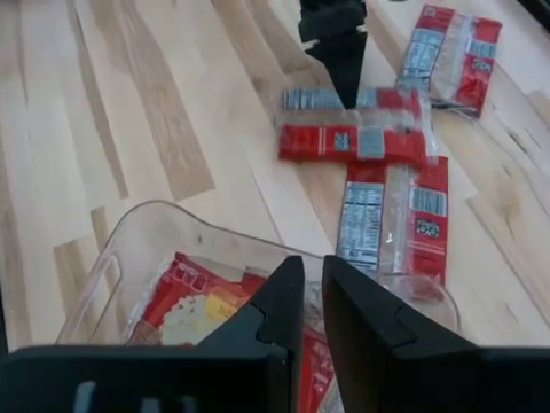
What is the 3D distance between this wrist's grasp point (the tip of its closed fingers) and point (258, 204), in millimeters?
288

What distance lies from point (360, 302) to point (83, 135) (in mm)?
439

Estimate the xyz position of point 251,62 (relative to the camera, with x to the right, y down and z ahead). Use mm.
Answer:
(-30, -184, 473)

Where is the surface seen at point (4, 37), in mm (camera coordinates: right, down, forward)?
(-358, -223, 487)

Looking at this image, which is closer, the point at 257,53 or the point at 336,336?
the point at 336,336

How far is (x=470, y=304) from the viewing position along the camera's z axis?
353mm

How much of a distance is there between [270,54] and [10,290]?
39.5 centimetres

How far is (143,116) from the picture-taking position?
17.27 inches

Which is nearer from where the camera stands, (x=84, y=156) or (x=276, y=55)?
(x=84, y=156)

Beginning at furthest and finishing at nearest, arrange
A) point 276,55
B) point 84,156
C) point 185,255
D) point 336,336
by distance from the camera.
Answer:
1. point 276,55
2. point 84,156
3. point 185,255
4. point 336,336

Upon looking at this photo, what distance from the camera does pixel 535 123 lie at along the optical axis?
0.437 metres

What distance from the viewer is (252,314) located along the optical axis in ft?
0.225

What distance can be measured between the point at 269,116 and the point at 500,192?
10.67 inches

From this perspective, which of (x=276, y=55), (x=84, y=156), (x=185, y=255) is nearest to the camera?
(x=185, y=255)

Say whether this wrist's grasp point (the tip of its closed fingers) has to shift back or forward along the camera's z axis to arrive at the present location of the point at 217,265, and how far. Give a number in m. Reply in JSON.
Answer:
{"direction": "forward", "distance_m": 0.259}

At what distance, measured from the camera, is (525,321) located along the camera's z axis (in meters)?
0.347

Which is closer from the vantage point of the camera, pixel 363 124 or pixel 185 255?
pixel 185 255

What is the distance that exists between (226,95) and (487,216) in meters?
0.326

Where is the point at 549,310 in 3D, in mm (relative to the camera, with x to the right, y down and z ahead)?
(265, 100, 351)

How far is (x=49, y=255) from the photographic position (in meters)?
0.373

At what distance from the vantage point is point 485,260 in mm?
370

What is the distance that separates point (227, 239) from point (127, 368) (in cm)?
34.8

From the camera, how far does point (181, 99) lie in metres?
0.449

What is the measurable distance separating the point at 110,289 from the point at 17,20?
40.8 cm

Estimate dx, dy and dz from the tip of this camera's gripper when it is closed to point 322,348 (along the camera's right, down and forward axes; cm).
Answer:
(2.8, 9.9, 19.7)

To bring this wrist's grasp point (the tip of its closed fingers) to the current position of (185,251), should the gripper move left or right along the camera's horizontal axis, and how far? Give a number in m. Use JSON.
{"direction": "left", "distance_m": 0.102}

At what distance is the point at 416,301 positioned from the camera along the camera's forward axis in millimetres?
353
